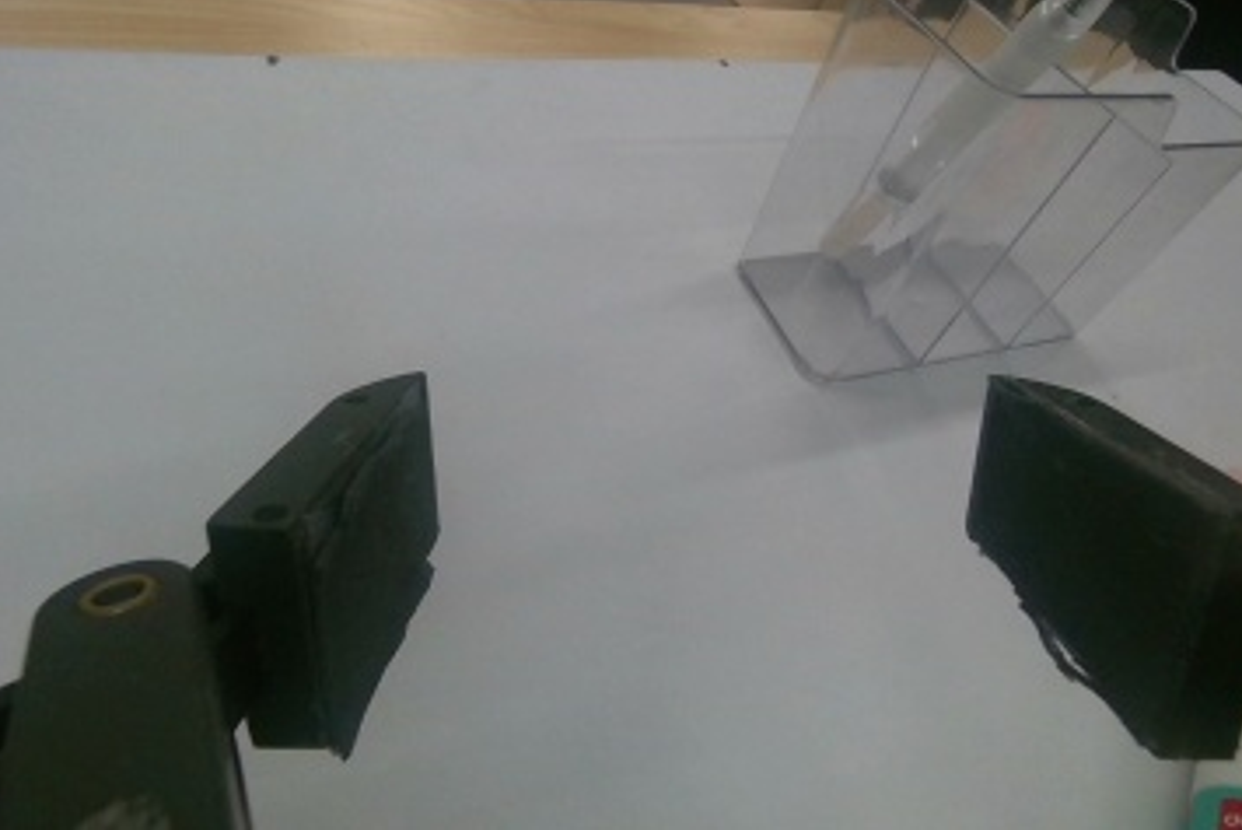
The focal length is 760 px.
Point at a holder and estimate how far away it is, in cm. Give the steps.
Location: (984, 271)
Edges: (774, 185), (1219, 185)
Size in the image = 1219 - 774 = 445 px
Actual size ≈ 13.2 cm
Distance from the camera = focal length * actual size / size in the image = 760 * 13.2 / 445 = 22.5 cm
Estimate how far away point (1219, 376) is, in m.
0.294
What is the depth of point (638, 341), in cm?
23.6
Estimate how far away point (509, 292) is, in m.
0.238
